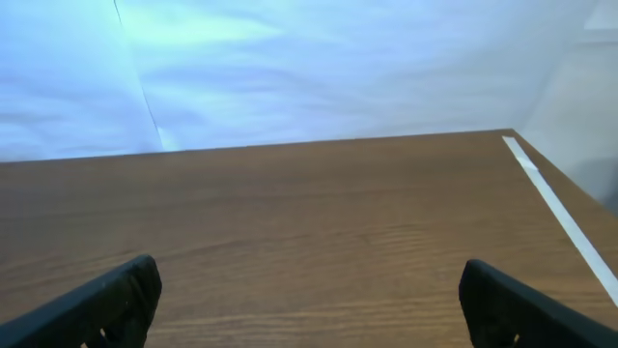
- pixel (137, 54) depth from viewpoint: 0.552m
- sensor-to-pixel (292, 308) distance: 0.408m
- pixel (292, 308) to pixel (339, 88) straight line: 0.426m
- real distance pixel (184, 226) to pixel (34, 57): 0.391m
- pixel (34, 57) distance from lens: 0.537m
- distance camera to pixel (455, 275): 0.445m
